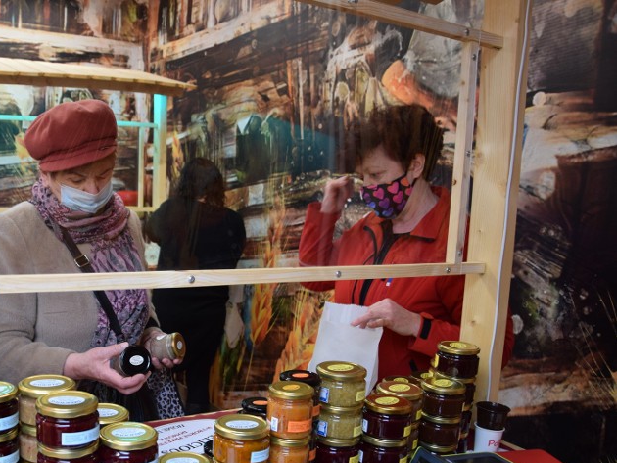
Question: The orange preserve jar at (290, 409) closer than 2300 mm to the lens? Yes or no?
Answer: Yes

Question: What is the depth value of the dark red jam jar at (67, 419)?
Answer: Its depth is about 107.7 cm.

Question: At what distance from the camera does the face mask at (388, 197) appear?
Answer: It's 156.4 cm away.

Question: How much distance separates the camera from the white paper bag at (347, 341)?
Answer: That's 173.8 cm.

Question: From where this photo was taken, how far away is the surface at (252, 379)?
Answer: It's 196.1 cm away.

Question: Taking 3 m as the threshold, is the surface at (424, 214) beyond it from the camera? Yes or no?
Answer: No

